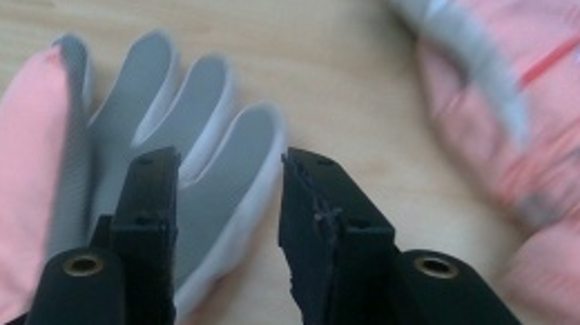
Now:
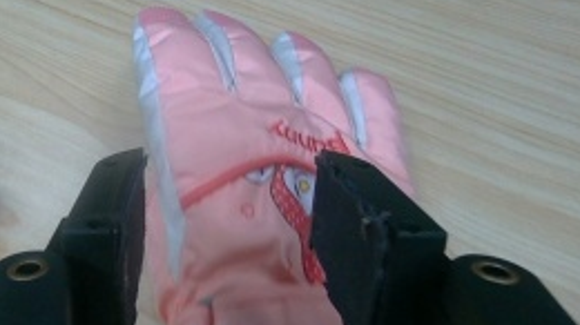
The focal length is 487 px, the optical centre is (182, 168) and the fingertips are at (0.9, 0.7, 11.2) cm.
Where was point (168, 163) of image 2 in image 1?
[501, 49]
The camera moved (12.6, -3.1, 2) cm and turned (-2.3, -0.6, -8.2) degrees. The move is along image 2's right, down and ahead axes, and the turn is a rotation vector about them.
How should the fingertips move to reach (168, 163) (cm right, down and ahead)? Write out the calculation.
Same point in image 1: (501, 49)
Lens distortion: small
Without the rotation = (501, 49) rotated by (2.3, 0.6, 8.2) degrees = (527, 75)
Parallax in x = 527 − 168 = 359 px
Pixels from centre = 527 − 182 = 345 px
Depth = (focal length × move right − pixels from centre × move ahead) ÷ parallax = (487 × 12.6 − 345 × 2) ÷ 359 = (6136.2 − 690) ÷ 359 = 5446.2 ÷ 359 = 15.2 cm
Right of the camera = (x − centre x) × depth ÷ focal length = (168 − 182) × 15.2 ÷ 487 = -0.4 cm
Down from the camera = (y − centre y) × depth ÷ focal length = (163 − 168) × 15.2 ÷ 487 = -0.2 cm
From the fingertips = (right, down, depth) − fingertips = (-0.4, -0.2, 15.2) − (0.9, 0.7, 11.2) = (-1.3, -0.9, 4.0) cm
Between the fingers? no
